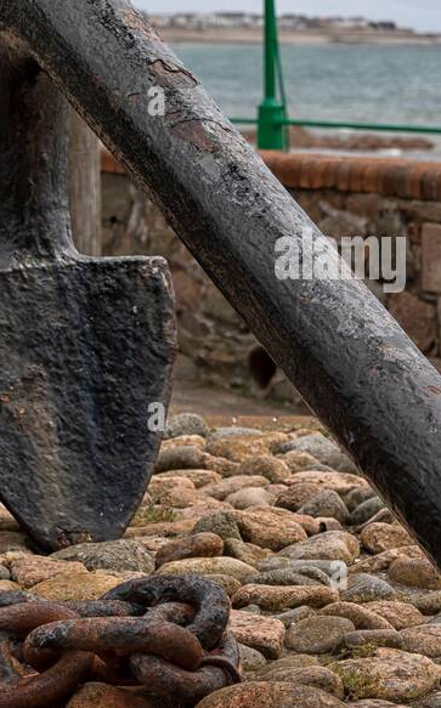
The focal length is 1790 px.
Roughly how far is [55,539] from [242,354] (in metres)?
4.45

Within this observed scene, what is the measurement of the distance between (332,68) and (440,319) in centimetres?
6445

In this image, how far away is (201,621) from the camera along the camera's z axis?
8.25ft

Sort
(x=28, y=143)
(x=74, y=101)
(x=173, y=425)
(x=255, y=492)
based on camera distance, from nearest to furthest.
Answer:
1. (x=74, y=101)
2. (x=28, y=143)
3. (x=255, y=492)
4. (x=173, y=425)

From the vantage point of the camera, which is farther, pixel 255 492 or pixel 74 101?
pixel 255 492

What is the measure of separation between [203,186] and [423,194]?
4.49 metres

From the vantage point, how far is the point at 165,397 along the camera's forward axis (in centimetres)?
328

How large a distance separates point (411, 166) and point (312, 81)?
55.6m

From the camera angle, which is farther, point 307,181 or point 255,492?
point 307,181

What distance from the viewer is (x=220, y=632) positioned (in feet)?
8.34

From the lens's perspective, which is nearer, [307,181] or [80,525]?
[80,525]

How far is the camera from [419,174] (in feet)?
22.3

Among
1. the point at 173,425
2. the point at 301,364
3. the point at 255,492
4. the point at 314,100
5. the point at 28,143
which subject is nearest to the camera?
the point at 301,364

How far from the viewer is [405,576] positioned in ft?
10.6

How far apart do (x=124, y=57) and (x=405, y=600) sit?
1.11 meters

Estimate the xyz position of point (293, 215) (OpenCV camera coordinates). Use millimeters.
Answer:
(96, -183, 2349)

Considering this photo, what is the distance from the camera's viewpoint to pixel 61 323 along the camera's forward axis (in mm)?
3268

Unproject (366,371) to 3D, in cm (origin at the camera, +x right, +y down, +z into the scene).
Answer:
(17, 2, 214)

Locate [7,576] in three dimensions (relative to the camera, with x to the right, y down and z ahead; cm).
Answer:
(-37, 39, 316)

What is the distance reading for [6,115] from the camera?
3.10 meters

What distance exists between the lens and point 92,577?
9.93 feet

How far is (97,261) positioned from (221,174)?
90cm

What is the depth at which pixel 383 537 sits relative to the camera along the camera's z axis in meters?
3.48
